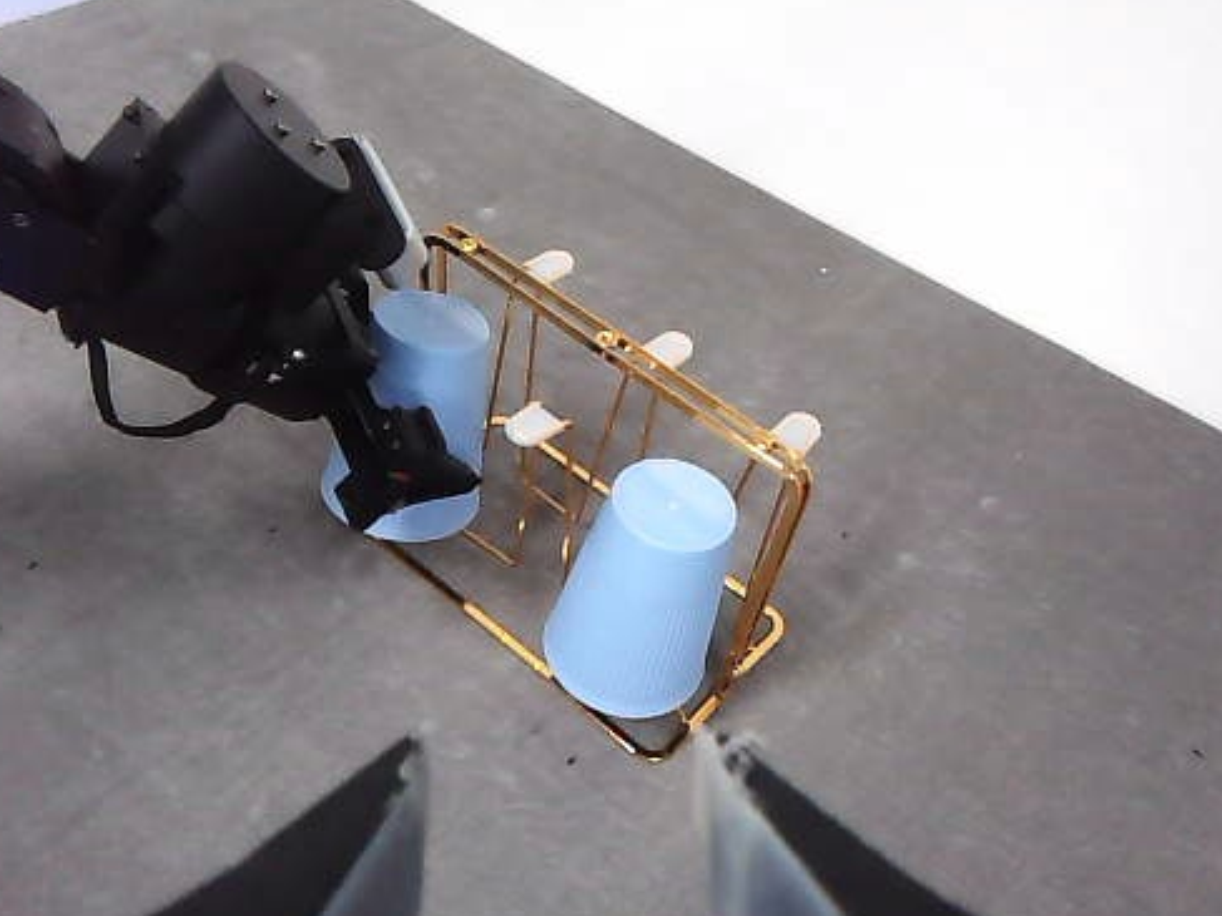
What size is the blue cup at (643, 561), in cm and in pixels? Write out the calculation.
Physical size ≈ 12.5 cm
Endpoints: (610, 714), (666, 459)
Size in pixels = √((666 - 610)² + (714 - 459)²) = 261 px
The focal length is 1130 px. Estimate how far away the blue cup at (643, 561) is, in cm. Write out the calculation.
Distance from the camera = focal length × physical size / size in pixels = 1130 × 12.5 / 261 = 54.1 cm
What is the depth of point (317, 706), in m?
0.562
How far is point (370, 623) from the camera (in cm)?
59.7
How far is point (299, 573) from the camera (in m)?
0.610
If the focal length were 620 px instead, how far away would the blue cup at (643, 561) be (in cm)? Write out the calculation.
Distance from the camera = focal length × physical size / size in pixels = 620 × 12.5 / 261 = 29.7 cm
